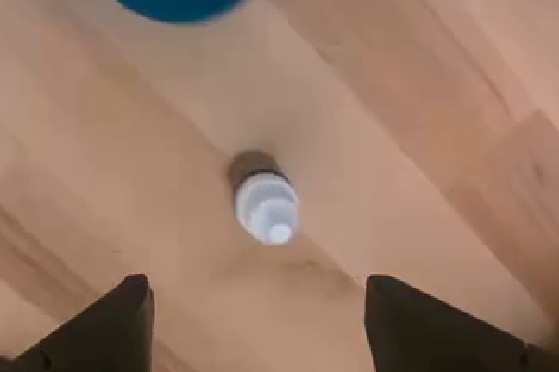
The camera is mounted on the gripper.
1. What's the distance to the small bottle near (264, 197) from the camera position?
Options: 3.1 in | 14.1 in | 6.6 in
6.6 in
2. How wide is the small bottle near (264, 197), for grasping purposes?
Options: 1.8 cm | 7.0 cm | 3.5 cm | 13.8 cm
1.8 cm
